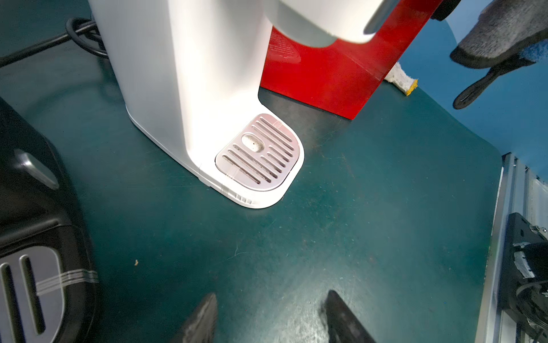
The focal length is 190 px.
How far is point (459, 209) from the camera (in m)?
0.288
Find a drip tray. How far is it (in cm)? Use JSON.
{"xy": [257, 159], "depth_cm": 19.8}
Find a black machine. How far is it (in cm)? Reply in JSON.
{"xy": [48, 275], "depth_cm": 12.1}
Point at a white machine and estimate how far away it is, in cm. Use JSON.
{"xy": [187, 49], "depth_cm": 11.0}
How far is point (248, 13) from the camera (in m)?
0.134
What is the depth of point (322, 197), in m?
0.226
